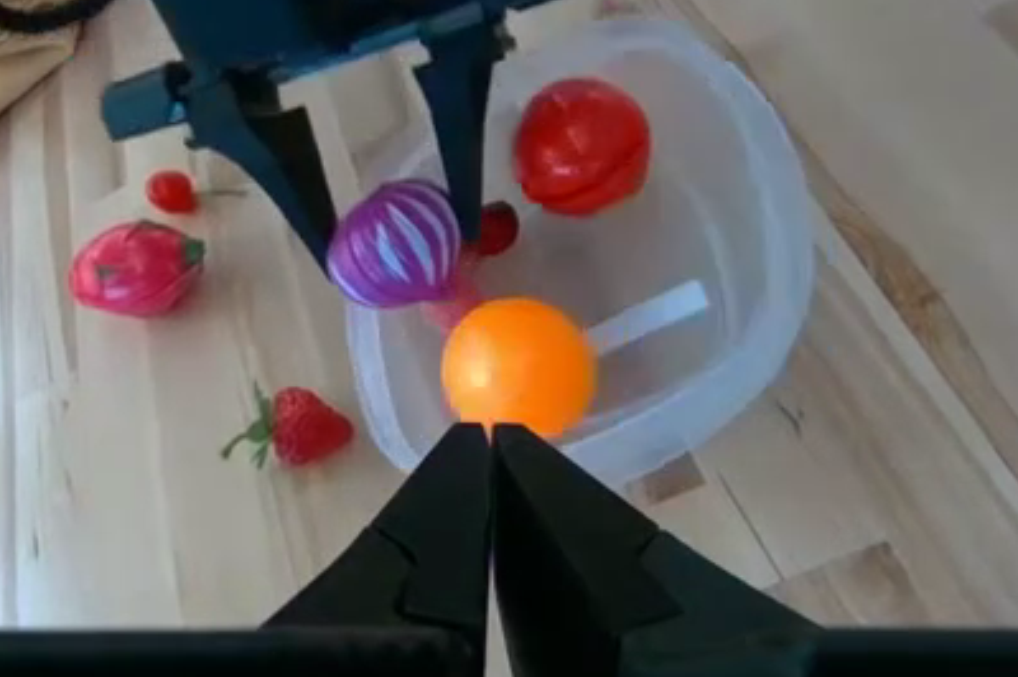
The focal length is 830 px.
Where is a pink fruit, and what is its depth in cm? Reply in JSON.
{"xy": [128, 263], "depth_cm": 39.5}
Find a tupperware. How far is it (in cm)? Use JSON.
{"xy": [741, 179], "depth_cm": 33.3}
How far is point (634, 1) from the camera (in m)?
0.395
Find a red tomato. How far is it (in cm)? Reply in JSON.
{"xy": [586, 146], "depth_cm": 30.2}
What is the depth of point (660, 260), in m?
0.331
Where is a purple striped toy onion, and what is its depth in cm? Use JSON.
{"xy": [398, 243], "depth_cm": 27.9}
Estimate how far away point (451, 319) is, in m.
0.324
